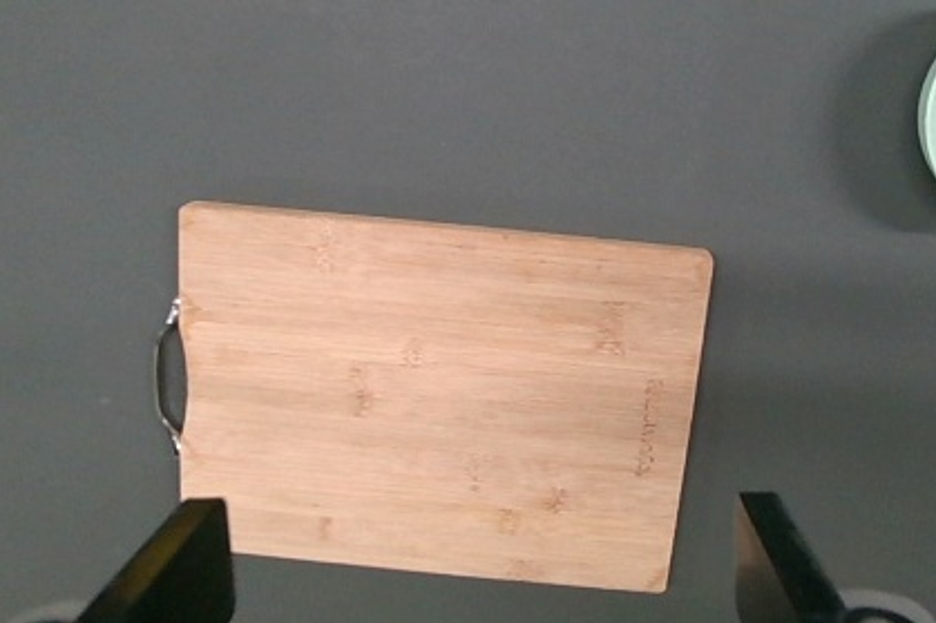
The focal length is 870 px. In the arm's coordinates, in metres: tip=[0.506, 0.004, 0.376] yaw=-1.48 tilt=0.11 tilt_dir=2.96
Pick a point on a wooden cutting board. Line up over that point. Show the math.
Wooden cutting board: at (434, 391)
Going straight down, the gripper lands at: (542, 204)
Offset right in the picture ≈ -0.072 m
Offset up in the picture ≈ -0.120 m
Picture right, in the arm's axes = (cos(yaw), sin(yaw)) = (cos(-1.48), sin(-1.48)) = (0.091, -0.996)
Picture up, in the arm's axes = (-sin(yaw), cos(yaw)) = (0.996, 0.091)
Move = offset right × picture right + offset up × picture up = -0.072 × (0.091, -0.996) + (-0.120) × (0.996, 0.091) = (-0.126, 0.061) m
New position = tip + move = (0.506, 0.004) + (-0.126, 0.061) = (0.380, 0.065) m
Distance to move = √((-0.126)² + 0.061²) = 0.140 m
Already lined up (within 0.02 m)? 0.140 ≥ 0.02, so no
